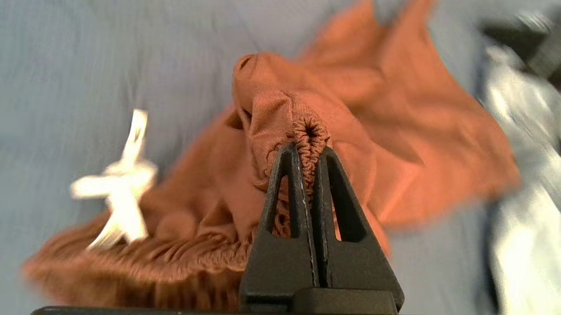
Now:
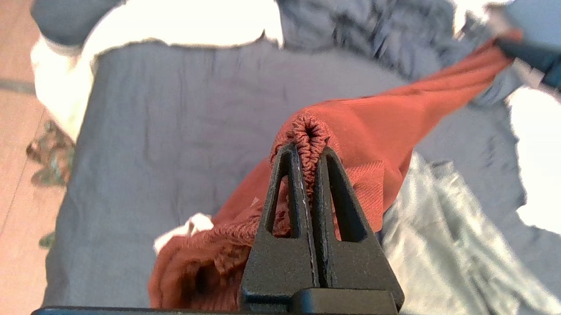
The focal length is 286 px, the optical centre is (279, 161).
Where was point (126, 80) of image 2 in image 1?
out of view
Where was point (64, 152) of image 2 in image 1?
out of view
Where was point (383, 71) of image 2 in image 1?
out of view
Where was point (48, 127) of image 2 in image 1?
out of view
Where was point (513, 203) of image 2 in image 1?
out of view
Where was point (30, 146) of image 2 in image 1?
out of view
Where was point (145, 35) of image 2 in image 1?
out of view
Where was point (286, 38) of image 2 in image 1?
out of view
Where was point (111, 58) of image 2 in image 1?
out of view
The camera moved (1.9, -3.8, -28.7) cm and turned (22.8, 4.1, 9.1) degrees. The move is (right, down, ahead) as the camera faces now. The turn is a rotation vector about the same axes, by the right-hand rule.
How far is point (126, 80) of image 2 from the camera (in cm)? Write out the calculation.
Same point in image 1: out of view, so can't triangulate
Depth: about 63.0 cm
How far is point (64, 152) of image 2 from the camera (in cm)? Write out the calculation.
Same point in image 1: out of view, so can't triangulate
Depth: about 100.3 cm
